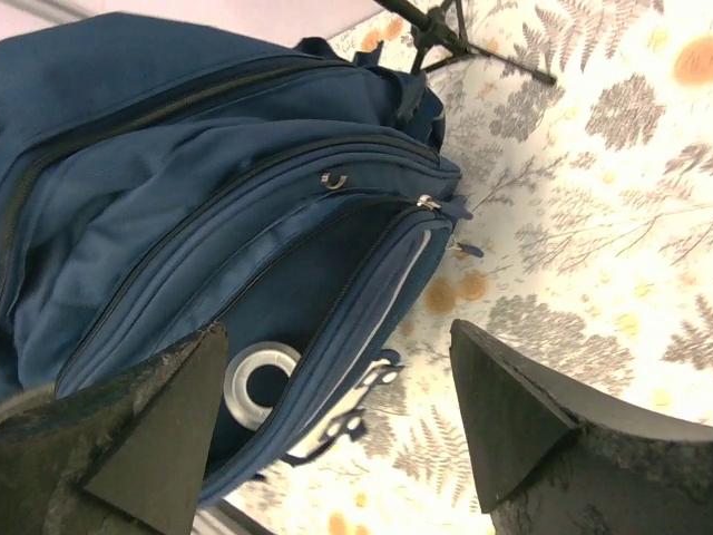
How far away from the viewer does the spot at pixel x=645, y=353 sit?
36.5 centimetres

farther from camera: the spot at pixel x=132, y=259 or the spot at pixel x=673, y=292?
the spot at pixel x=673, y=292

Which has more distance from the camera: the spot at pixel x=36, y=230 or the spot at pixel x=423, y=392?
the spot at pixel x=423, y=392

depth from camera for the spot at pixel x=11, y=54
18.5 centimetres

